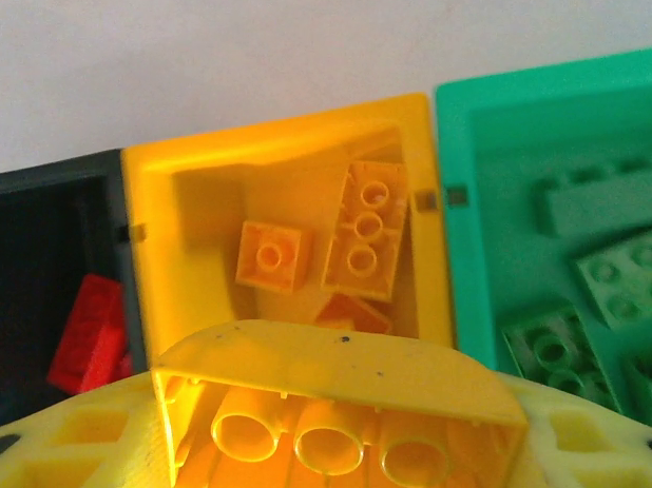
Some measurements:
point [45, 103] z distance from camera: 277 millimeters
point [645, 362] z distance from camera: 173 millimeters
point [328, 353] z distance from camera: 75 millimeters
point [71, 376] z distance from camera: 237 millimeters
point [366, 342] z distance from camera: 80 millimeters
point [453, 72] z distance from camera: 198 millimeters
